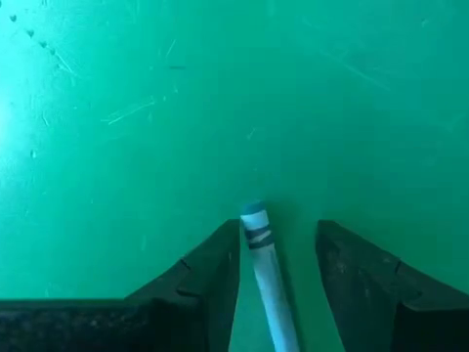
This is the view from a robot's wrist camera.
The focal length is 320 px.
Q: Give the straight-line distance between the blue crayon at (264, 269) and the tool tip.
A: 0.5 in
